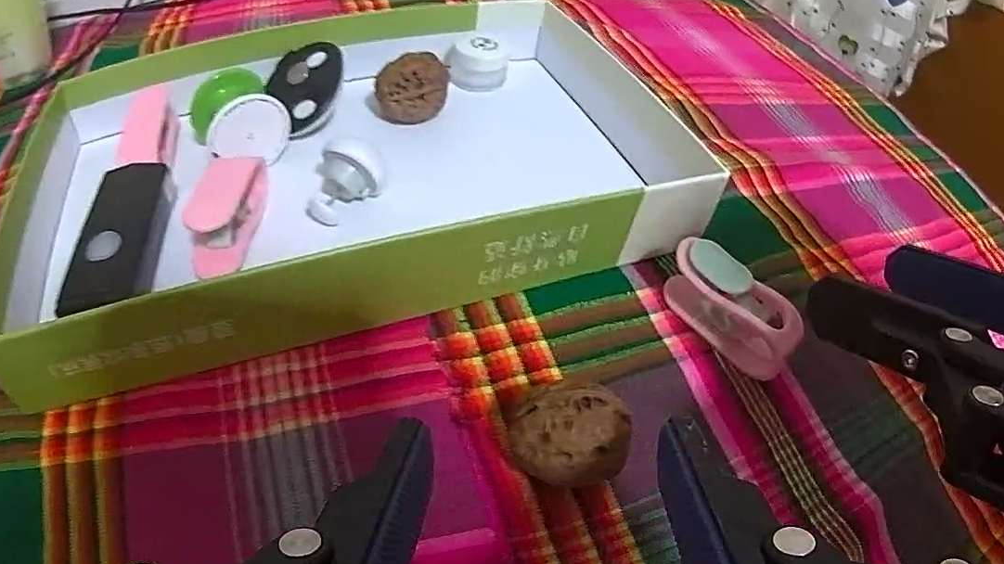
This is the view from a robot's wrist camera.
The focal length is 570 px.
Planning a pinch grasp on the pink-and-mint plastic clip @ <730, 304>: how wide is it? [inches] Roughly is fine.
approximately 1 inch

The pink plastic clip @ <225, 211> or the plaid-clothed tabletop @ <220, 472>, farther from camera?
the pink plastic clip

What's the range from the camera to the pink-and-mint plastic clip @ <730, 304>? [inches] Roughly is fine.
approximately 7 inches

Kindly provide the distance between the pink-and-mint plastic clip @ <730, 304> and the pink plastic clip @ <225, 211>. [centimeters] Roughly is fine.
approximately 15 centimeters

